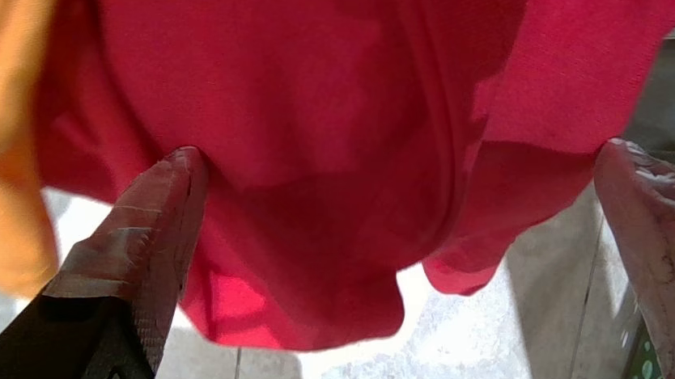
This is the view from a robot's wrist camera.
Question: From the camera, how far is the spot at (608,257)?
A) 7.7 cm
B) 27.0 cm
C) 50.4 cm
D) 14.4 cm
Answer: C

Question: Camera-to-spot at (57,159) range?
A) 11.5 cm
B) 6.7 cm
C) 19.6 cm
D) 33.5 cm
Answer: A

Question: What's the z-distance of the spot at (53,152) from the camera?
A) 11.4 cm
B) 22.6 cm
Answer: A

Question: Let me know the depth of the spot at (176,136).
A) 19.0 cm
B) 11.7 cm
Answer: B

